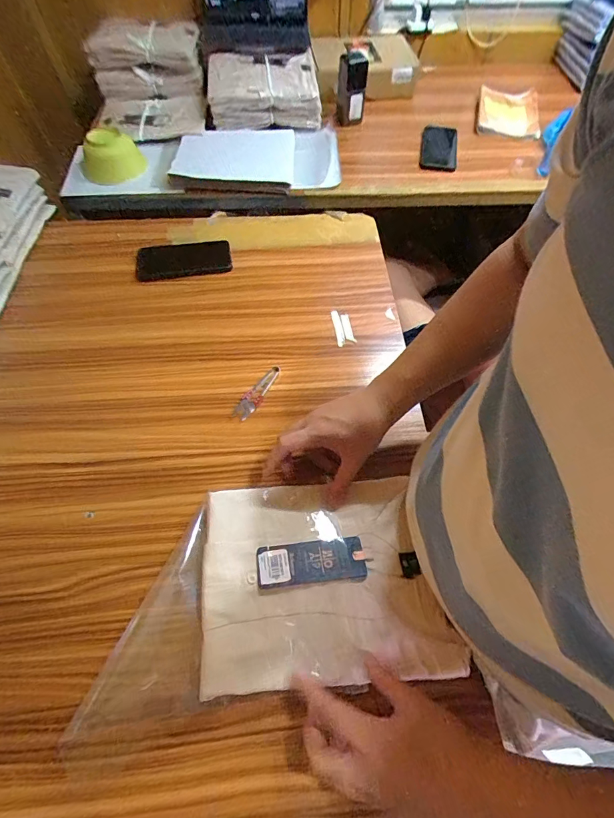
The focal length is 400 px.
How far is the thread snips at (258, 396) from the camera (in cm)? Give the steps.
Opposite edges: (276, 366), (238, 419)
Actual size across the line of sight ~ 9.6 cm
Apparent size = sqrt((276 - 238)**2 + (419 - 366)**2) = 65 px
Distance from the camera = focal length * actual size / apparent size = 400 * 9.6 / 65 = 59.1 cm
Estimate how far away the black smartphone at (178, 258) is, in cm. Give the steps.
Opposite edges: (135, 266), (231, 256)
Actual size across the line of sight ~ 17.8 cm
Apparent size = sqrt((231 - 135)**2 + (266 - 256)**2) = 97 px
Distance from the camera = focal length * actual size / apparent size = 400 * 17.8 / 97 = 73.4 cm
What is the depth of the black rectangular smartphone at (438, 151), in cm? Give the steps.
Opposite edges: (438, 125), (438, 171)
Actual size across the line of sight ~ 11.0 cm
Apparent size = 171 - 125 = 46 px
Distance from the camera = focal length * actual size / apparent size = 400 * 11.0 / 46 = 95.7 cm
